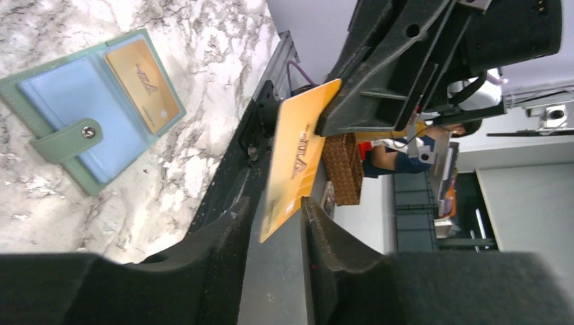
**The point at 50,232 — depth? (in cm)**
The depth of the point at 50,232 is 22.1 centimetres.

**Tell me how far into the scene the credit card located at 298,156 sits, measured from the camera. (in cm)**
The camera sees the credit card located at 298,156 at a depth of 15.7 centimetres.

**Depth to the point at 539,235, please. (in cm)**
In this image, the depth of the point at 539,235 is roughly 241.2 centimetres.

**Give me the range from the camera to the point at 55,24. (in cm)**
Seen from the camera, the point at 55,24 lies at a depth of 23.8 centimetres.

**Is the point at 543,242 or is the point at 446,49 the farther one from the camera?**
Out of the point at 543,242 and the point at 446,49, the one further from the camera is the point at 543,242.

**If I'm looking through this camera, how far away is the point at 344,79? (in cm)**
The camera sees the point at 344,79 at a depth of 16.2 centimetres.

**Camera distance of the point at 99,283? (in cm)**
Looking through the camera, the point at 99,283 is about 3.8 centimetres away.

